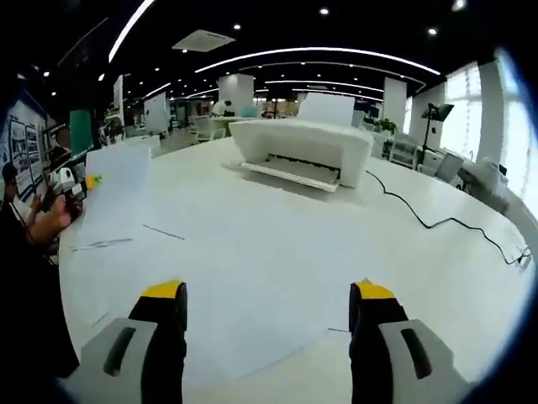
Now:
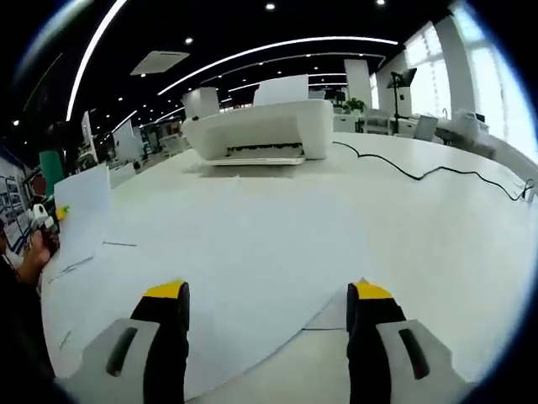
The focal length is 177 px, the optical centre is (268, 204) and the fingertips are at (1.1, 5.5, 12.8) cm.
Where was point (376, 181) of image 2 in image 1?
[394, 223]
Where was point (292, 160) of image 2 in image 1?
[328, 186]
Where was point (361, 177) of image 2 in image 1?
[383, 215]
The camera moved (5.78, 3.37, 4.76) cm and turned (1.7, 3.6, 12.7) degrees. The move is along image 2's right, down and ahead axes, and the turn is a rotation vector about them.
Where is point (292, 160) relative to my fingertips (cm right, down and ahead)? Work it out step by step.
Match in image 1: (328, 186)
Lens distortion: too large to triangulate
Depth by eye ~ 34.5 cm
Right of the camera ~ 4.8 cm
Down from the camera ~ -8.9 cm
Offset = (right, down, depth) - fingertips = (4.8, -8.9, 34.5) - (1.1, 5.5, 12.8) = (3.7, -14.4, 21.7) cm
Is that point where the fingertips would close? no
